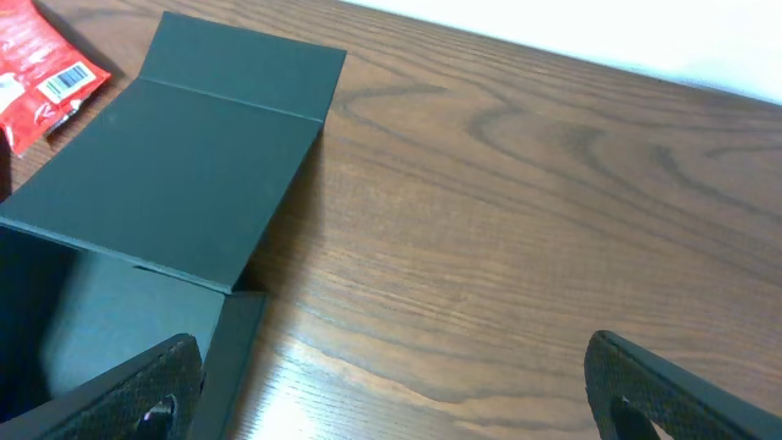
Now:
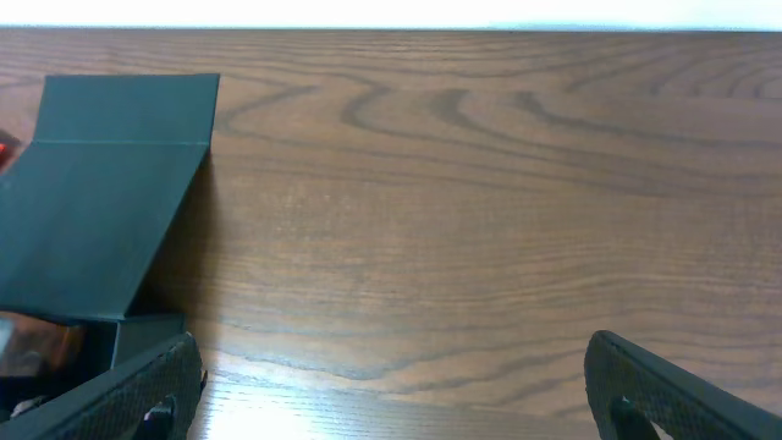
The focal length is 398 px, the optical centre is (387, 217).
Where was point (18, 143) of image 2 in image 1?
[123, 75]
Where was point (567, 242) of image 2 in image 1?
[675, 310]
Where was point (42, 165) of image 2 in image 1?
[147, 105]
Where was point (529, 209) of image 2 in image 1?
[643, 268]
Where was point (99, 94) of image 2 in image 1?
[216, 43]
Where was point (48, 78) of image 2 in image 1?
[166, 14]
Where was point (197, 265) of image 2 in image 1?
[288, 245]
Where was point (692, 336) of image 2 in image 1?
out of view
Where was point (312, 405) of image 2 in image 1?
[382, 414]
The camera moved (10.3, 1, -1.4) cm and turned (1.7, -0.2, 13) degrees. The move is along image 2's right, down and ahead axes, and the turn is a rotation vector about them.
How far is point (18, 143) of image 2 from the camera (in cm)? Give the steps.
Match in image 1: (123, 75)
Lens distortion: small
Corrected for the turn = (123, 75) rotated by (-1.7, 0.2, -13) degrees = (103, 150)
Disparity in x = 103 - 18 = 85 px
Pixels from centre = 103 - 387 = -284 px
Depth = (focal length × move right - pixels from centre × move ahead) / disparity = (398 × 10.3 - (-284) × (-1.4)) / 85 = (4099.4 - 397.6) / 85 = 3701.8 / 85 = 43.6 cm
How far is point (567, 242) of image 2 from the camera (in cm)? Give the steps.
Match in image 1: (675, 310)
Lens distortion: small
Corrected for the turn = (675, 310) rotated by (-1.7, 0.2, -13) degrees = (694, 255)
Disparity in x = 694 - 567 = 127 px
Pixels from centre = 694 - 387 = 307 px
Depth = (focal length × move right - pixels from centre × move ahead) / disparity = (398 × 10.3 - 307 × (-1.4)) / 127 = (4099.4 - (-429.8)) / 127 = 4529.2 / 127 = 35.7 cm
